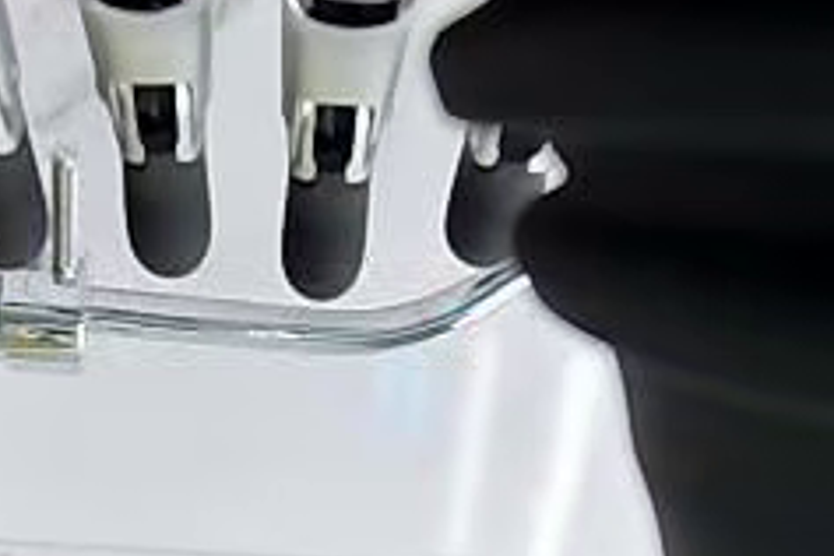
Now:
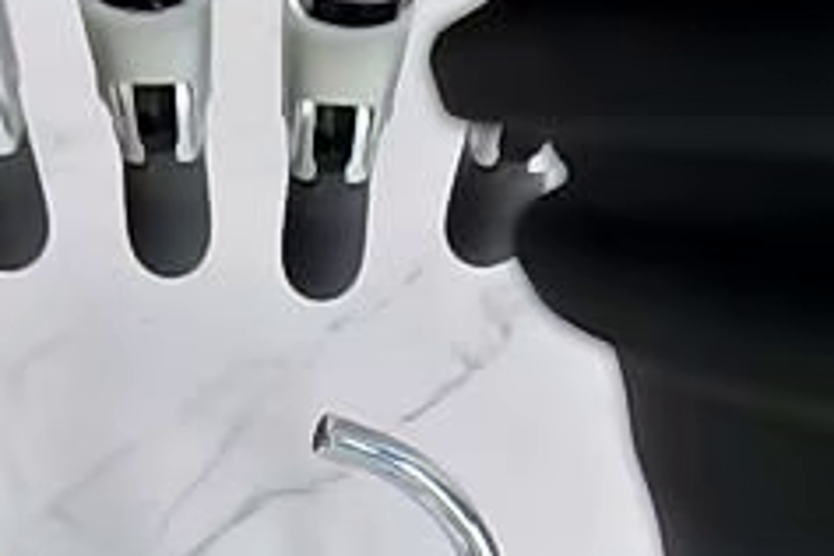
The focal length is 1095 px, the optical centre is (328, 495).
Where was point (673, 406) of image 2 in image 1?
on the gripper
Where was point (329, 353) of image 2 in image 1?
out of view
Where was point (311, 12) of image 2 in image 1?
on the gripper
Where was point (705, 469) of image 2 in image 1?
on the gripper
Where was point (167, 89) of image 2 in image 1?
on the gripper
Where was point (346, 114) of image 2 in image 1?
on the gripper
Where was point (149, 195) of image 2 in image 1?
on the gripper
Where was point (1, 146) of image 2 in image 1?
on the gripper
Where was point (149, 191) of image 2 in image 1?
on the gripper
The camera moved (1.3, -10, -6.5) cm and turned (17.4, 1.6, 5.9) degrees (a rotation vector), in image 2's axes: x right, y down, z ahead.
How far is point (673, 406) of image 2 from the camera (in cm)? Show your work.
Same point in image 1: it moves with the camera, so can't triangulate
Depth by eye ≈ 6.2 cm
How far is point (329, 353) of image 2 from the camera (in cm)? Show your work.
Same point in image 1: out of view, so can't triangulate
Depth by eye ≈ 63.6 cm
